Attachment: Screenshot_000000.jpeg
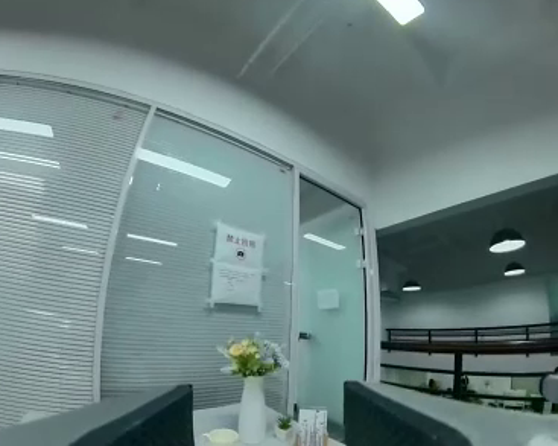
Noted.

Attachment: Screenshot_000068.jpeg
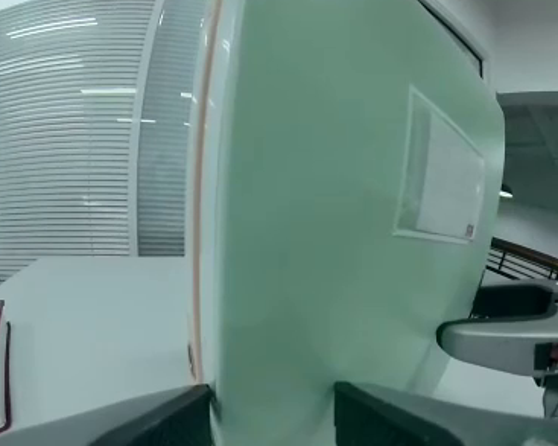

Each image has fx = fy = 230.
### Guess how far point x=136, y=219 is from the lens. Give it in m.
Around 0.73 m.

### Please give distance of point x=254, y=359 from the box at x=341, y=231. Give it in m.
Around 0.05 m.

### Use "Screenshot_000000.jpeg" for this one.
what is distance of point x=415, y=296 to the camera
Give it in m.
Around 5.34 m.

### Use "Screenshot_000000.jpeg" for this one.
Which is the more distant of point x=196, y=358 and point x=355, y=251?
Point x=355, y=251.

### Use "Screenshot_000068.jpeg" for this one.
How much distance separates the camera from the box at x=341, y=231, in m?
Around 0.08 m.

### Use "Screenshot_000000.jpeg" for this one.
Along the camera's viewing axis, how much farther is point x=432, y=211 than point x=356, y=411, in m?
Around 1.77 m.

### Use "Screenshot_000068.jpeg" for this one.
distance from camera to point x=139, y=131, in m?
Around 0.70 m.

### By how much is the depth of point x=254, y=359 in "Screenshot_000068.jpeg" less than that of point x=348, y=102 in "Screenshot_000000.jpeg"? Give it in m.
2.51 m.

